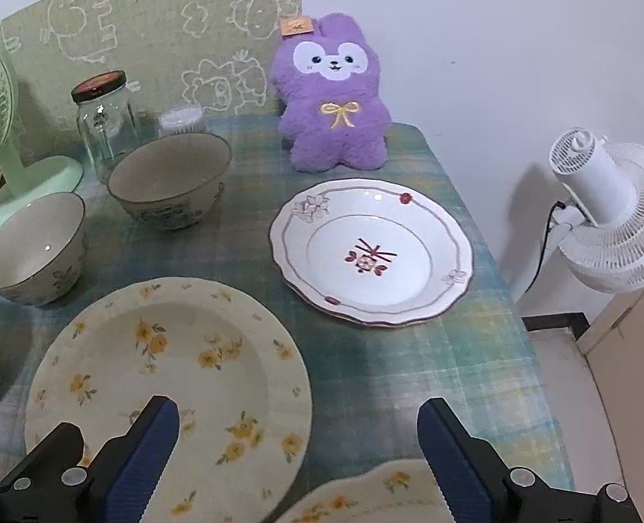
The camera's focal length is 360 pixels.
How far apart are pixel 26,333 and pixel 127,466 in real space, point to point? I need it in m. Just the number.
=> 0.306
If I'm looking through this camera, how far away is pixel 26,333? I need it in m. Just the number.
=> 0.260
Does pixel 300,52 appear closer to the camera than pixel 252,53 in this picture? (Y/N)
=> Y
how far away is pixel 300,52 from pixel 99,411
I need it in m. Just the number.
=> 0.428
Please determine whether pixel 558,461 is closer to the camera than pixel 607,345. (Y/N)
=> Y
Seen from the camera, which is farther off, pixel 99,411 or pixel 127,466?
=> pixel 99,411
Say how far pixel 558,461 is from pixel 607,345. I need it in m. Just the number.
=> 1.131
